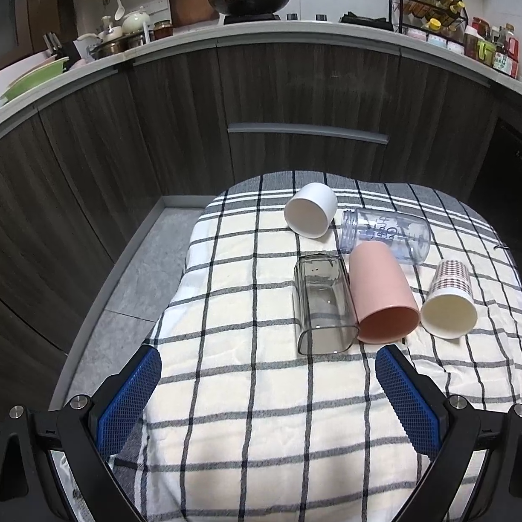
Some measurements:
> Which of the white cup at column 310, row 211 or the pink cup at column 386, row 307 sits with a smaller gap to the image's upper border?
the white cup
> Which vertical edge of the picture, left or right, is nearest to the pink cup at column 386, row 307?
right
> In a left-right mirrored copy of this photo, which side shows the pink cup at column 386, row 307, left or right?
left
